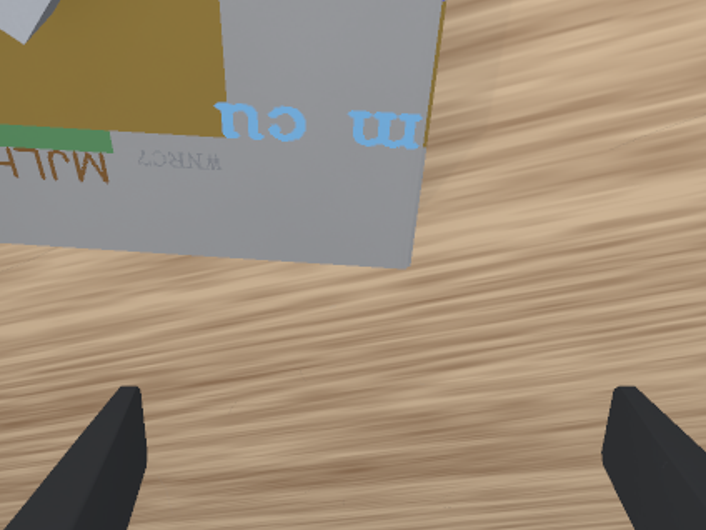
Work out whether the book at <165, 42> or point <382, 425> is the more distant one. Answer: point <382, 425>
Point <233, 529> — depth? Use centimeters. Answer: about 32.2 centimeters
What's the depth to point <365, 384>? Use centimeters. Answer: about 24.7 centimeters
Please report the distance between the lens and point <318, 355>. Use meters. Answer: about 0.238 meters
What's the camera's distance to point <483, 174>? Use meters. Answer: about 0.184 meters
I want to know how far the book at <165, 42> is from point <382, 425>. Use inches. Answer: about 6.6 inches
